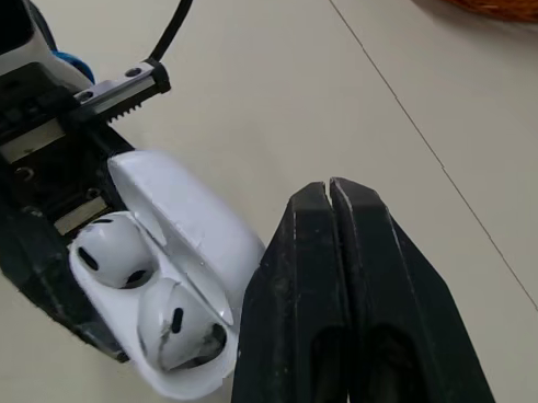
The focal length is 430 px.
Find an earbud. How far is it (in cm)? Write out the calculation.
Location: (113, 251)
Edge pixels: (96, 220), (132, 287)
Apparent size = sqrt((132 - 96)^2 + (287 - 220)^2) = 76 px
Physical size: about 1.8 cm
Distance = focal length * physical size / apparent size = 430 * 1.8 / 76 = 10.2 cm
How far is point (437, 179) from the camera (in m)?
0.318
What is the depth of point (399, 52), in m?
0.412
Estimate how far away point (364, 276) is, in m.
0.065
